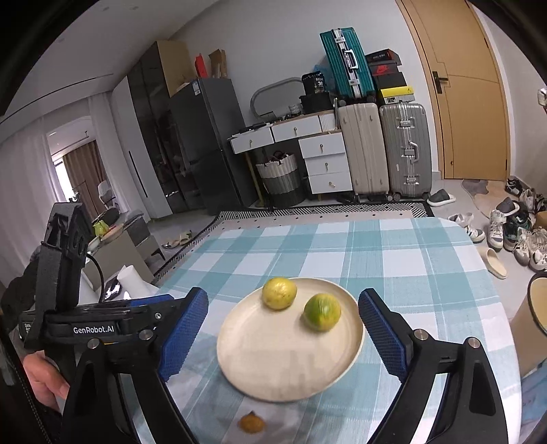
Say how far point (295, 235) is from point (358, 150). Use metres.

1.184

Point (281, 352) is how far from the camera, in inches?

9.6

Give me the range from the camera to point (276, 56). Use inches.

58.4

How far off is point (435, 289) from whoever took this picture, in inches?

9.8

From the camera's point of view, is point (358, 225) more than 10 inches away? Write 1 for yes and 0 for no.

1

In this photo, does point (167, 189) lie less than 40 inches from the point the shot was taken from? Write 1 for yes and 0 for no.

0

